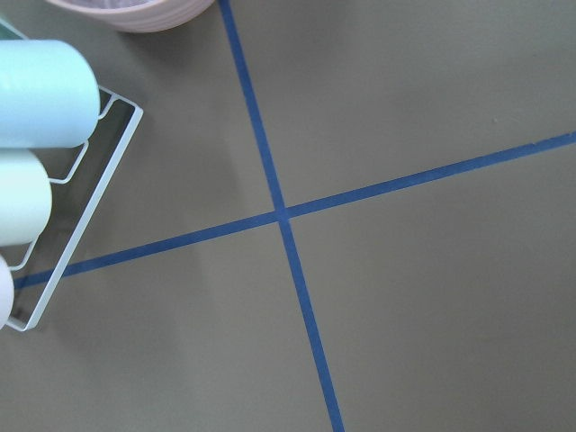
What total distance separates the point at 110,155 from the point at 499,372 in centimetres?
39.4

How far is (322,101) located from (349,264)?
0.487 ft

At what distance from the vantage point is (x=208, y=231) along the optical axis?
0.376m

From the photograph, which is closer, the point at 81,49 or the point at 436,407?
the point at 436,407

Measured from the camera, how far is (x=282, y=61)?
0.381m

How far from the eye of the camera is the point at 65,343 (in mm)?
375

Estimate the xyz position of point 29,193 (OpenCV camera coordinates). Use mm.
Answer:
(-171, -17, 276)

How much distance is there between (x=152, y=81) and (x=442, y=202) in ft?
0.932

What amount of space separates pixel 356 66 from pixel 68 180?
0.281 m

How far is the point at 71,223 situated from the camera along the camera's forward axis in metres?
0.378

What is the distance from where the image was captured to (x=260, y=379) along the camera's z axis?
0.368 meters

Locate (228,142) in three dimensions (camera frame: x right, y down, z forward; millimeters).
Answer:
(-55, -69, 379)

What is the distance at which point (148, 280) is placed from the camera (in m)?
0.375

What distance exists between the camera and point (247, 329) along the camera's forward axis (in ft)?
1.215

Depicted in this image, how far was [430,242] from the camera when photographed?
369 millimetres

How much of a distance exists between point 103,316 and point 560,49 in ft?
1.561

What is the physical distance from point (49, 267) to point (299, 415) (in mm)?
259

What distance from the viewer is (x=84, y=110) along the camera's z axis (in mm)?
280

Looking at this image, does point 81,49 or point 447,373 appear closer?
point 447,373

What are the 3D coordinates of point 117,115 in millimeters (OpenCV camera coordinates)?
(-154, -93, 378)
